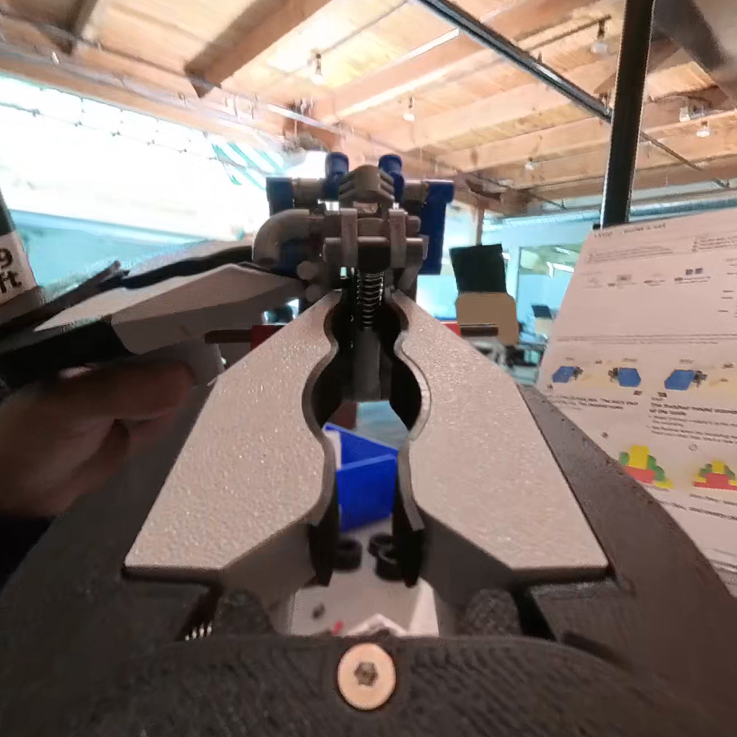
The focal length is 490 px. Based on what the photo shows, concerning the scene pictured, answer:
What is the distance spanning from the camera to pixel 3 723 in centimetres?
5.2

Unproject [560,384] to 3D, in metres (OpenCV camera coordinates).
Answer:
(0.248, 0.018, 0.632)

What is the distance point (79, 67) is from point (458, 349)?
5.838 meters

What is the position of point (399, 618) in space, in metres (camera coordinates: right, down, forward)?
(0.034, 0.261, 0.534)

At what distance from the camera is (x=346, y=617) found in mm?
532

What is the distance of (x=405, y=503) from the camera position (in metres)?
0.074

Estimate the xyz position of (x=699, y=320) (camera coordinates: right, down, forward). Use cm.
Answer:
(37.6, -5.6, 55.3)

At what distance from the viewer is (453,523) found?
0.071m

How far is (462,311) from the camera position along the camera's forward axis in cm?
235.9

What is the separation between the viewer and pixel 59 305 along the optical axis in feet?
0.644

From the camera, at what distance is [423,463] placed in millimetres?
79

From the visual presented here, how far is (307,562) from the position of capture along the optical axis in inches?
2.94

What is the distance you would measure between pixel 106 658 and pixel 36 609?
0.012m

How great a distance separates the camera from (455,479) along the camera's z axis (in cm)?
7.7
